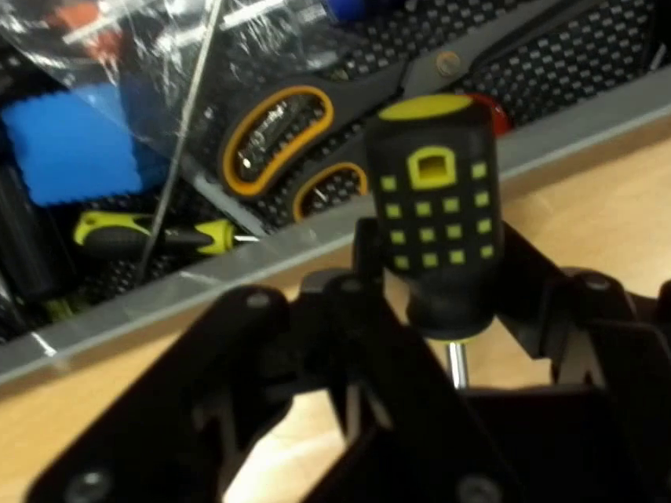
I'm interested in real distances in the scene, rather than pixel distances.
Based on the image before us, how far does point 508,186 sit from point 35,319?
276mm

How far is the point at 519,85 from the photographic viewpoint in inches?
12.29

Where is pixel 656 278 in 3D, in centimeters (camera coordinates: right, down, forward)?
(12.7, 1.1, 22.3)

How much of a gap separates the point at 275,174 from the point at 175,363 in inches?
9.57

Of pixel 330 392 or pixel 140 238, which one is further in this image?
pixel 140 238

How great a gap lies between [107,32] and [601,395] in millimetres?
279

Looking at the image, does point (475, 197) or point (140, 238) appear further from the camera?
point (140, 238)

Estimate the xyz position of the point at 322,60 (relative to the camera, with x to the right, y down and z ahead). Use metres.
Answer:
(-0.007, -0.102, 0.308)

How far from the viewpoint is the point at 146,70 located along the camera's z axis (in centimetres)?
29.3

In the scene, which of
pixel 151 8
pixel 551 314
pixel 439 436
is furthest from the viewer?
pixel 151 8

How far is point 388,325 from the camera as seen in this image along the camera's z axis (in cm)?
10.9

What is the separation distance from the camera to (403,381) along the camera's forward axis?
0.297 feet

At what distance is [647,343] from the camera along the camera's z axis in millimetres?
94

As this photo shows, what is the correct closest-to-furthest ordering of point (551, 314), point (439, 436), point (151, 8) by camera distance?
point (439, 436)
point (551, 314)
point (151, 8)

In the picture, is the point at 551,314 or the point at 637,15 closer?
the point at 551,314

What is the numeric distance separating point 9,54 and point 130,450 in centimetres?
26.8

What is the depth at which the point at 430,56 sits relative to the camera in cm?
30.7

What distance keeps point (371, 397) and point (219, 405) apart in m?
0.025

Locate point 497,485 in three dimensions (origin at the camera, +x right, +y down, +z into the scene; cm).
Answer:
(1.9, 2.7, 6.7)

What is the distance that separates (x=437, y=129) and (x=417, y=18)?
196 mm

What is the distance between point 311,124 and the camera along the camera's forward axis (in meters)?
0.323

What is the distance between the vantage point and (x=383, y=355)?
9.9 centimetres

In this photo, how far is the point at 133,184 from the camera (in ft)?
0.996
